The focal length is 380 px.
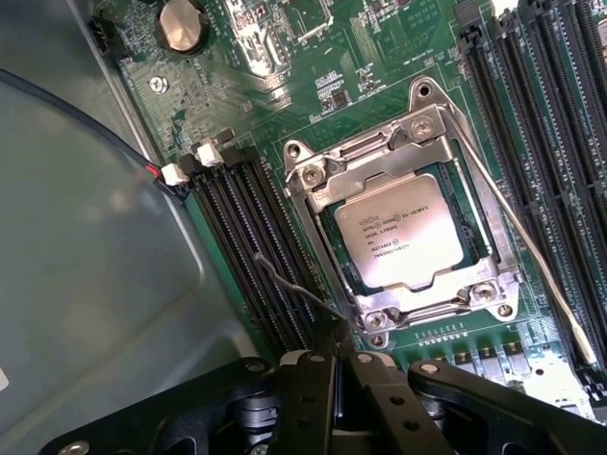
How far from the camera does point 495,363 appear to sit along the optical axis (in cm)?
16.3

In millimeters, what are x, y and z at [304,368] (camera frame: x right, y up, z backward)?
(0, -37, -99)

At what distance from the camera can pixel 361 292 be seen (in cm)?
16.8

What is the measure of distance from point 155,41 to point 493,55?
139 millimetres

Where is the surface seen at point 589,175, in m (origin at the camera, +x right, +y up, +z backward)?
(0.101, 0.018, -0.133)

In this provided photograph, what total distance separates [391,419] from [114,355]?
0.330 feet

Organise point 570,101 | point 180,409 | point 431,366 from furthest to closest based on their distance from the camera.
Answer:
point 570,101, point 431,366, point 180,409

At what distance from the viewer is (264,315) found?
19.0 cm

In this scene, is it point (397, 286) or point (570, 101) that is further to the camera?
point (397, 286)

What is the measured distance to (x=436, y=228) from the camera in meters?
0.148

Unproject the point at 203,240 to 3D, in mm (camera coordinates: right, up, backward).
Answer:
(-50, -7, -188)

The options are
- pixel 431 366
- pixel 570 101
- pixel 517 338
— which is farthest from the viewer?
pixel 517 338

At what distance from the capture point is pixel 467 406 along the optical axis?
0.293ft

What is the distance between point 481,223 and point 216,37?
13.3 cm

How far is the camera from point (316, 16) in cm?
14.6

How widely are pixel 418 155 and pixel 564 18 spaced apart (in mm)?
60

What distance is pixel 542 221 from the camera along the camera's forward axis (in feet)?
0.462

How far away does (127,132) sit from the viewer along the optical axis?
6.80 inches

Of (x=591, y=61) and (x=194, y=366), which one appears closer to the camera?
(x=591, y=61)

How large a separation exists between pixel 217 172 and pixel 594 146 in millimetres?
142

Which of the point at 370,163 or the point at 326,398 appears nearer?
the point at 326,398

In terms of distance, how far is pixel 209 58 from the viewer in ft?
0.536

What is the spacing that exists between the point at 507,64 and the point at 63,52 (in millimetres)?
172
